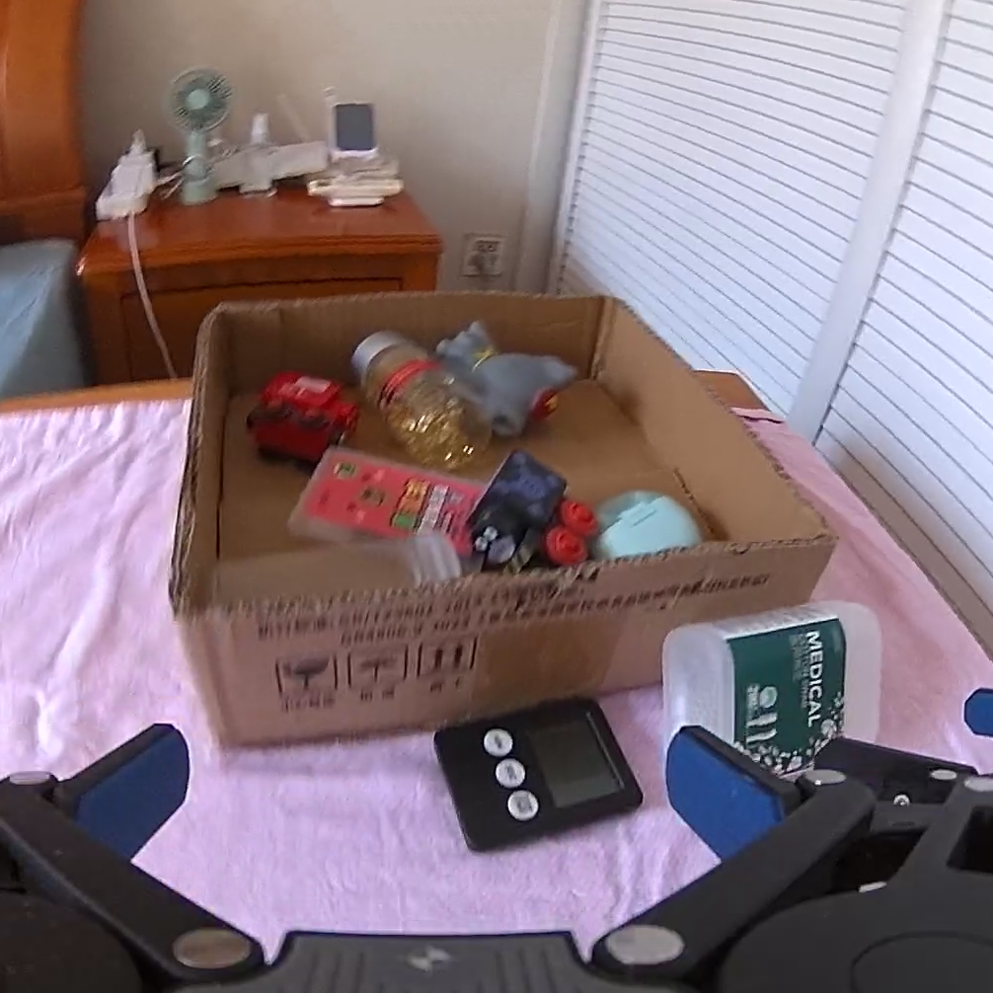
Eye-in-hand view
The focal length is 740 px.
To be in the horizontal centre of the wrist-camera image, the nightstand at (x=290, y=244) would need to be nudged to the right.
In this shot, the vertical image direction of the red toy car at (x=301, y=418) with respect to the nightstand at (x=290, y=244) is down.
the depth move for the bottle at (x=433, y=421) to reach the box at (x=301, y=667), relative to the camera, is closer
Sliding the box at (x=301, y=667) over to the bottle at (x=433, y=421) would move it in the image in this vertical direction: up.
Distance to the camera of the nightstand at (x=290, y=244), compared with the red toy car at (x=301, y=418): farther.
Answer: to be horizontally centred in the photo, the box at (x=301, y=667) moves right.
